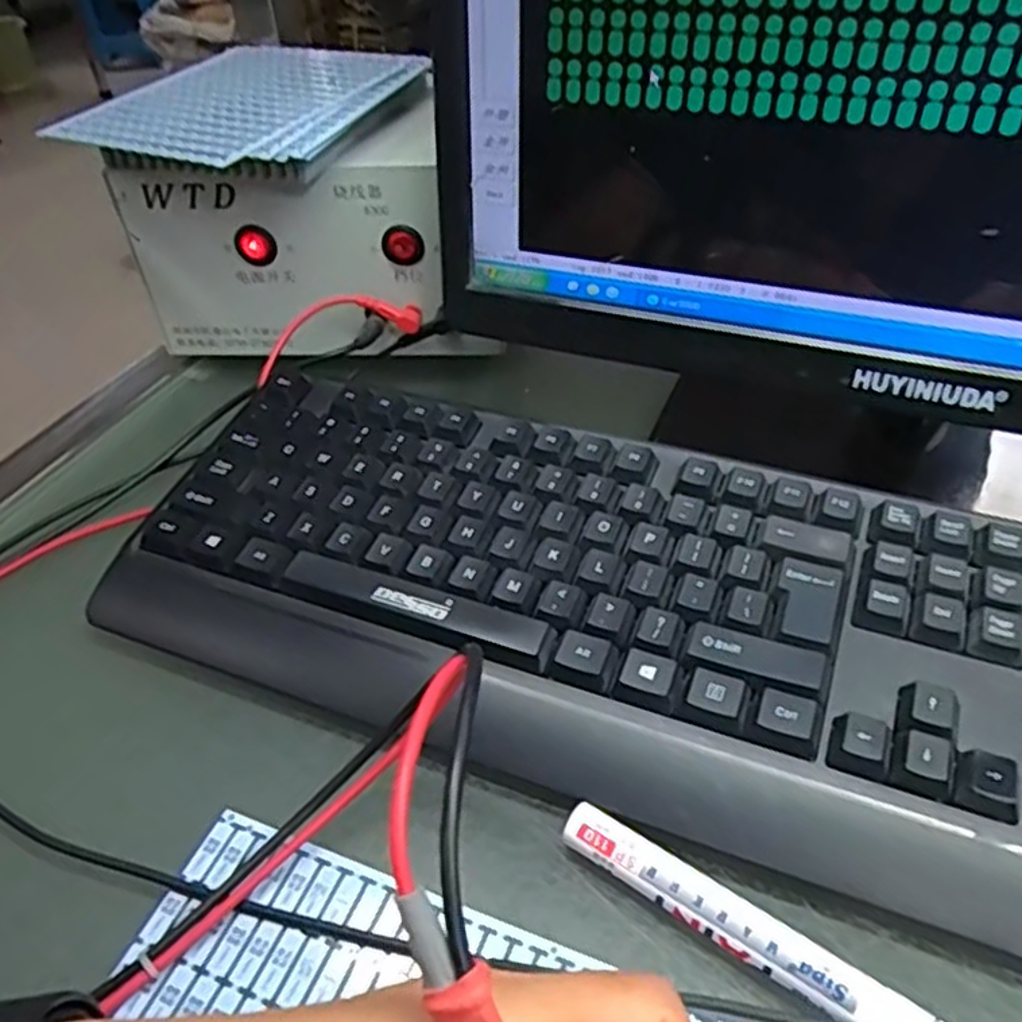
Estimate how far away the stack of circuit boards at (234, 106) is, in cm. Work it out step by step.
Edges: (40, 129), (378, 108)
Actual size ≈ 17.6 cm
Size in the image = √((378 - 40)² + (129 - 108)²) = 339 px
Focal length ≈ 850 px
Depth = focal length × actual size / size in the image = 850 × 17.6 / 339 = 44.1 cm
